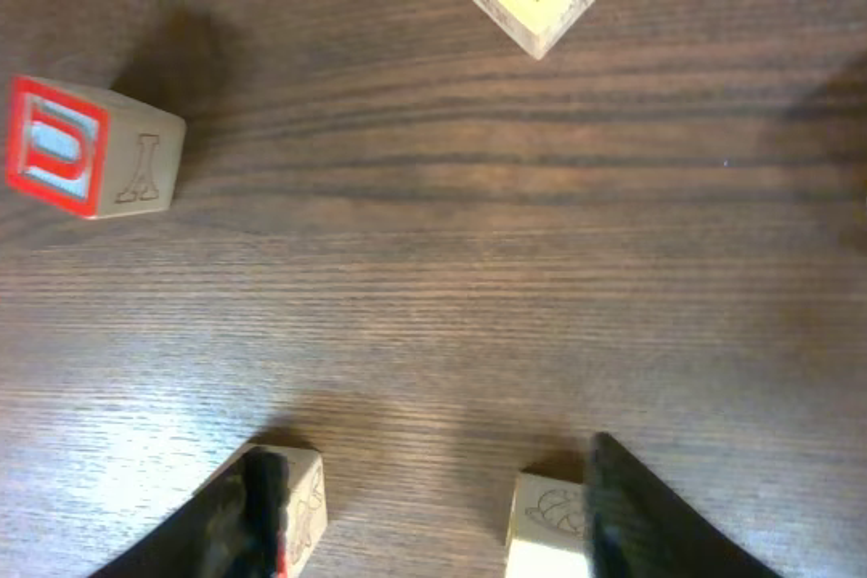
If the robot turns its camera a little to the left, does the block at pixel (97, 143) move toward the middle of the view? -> Yes.
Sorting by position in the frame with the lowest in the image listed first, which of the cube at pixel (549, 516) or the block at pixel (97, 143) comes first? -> The cube.
